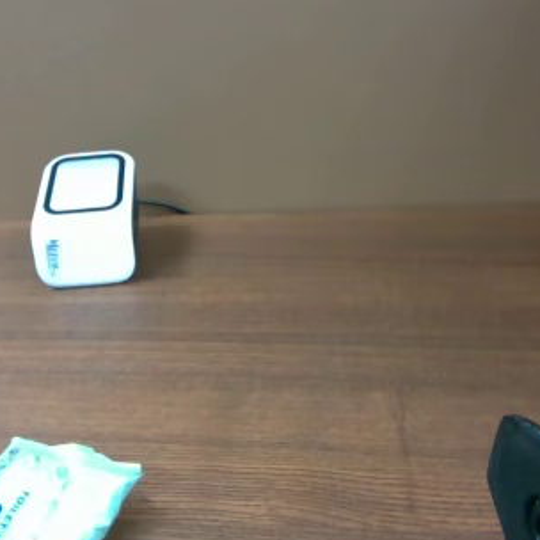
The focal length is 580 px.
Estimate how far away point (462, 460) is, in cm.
31.5
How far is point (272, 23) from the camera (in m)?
0.549
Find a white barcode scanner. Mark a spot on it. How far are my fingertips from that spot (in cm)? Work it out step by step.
Where the fingertips would meet: at (211, 442), depth ≈ 9.5 cm
White barcode scanner: at (86, 215), depth ≈ 50.8 cm
Ahead = object depth - fingertip depth = 50.8 - 9.5 = 41.3 cm
Right of the fingertips ≈ -11.2 cm
Down from the fingertips ≈ -4.8 cm
Straight-line distance = √(ahead² + right² + down²) = √(41.3² + (-11.2)² + (-4.8)²) = 43.1 cm
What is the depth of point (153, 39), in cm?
56.7
